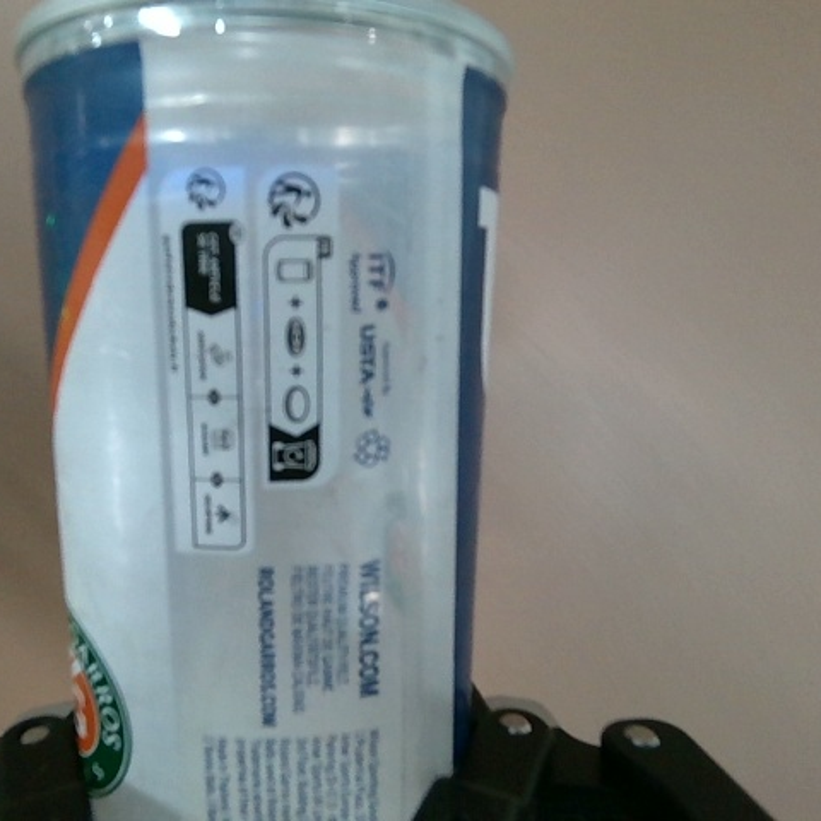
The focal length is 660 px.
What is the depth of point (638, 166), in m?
0.27
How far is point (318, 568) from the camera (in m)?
0.09
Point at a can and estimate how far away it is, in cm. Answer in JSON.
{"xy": [269, 171], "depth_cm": 8.4}
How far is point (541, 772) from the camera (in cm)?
10.4
